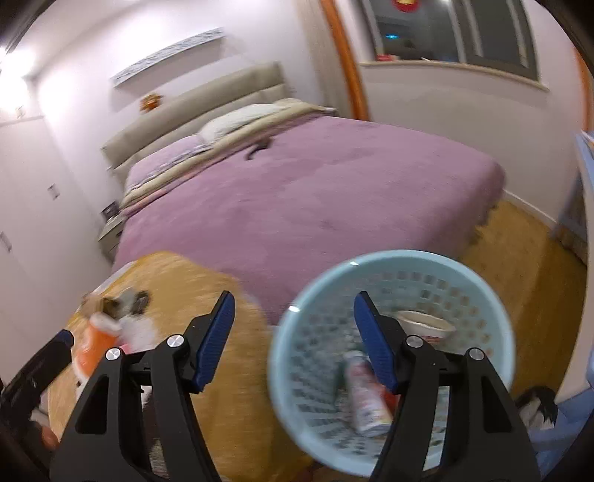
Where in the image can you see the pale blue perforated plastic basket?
(493, 296)

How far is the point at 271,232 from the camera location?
2.248ft

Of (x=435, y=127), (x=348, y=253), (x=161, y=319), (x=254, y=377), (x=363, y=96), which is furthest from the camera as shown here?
(x=363, y=96)

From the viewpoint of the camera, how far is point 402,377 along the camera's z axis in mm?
60

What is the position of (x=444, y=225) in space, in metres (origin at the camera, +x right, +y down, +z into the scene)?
(0.434, -0.045, 0.573)

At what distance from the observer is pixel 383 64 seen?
143.0cm

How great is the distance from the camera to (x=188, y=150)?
1405 mm

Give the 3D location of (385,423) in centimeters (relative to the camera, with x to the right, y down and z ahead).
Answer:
(12.0, 24.6, 21.8)

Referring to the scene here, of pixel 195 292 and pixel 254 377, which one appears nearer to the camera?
pixel 254 377

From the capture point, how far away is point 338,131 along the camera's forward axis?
49.28 inches

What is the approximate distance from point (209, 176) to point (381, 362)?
55.57 inches

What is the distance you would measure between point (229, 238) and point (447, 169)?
818 mm

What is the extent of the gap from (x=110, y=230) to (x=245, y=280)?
6.323ft

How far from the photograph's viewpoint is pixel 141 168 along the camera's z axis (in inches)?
54.50

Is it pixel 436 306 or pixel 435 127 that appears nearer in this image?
pixel 436 306

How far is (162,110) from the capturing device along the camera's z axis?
1.55m

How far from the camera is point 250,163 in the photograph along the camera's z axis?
121.1 cm

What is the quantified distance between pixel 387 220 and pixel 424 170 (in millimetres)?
327
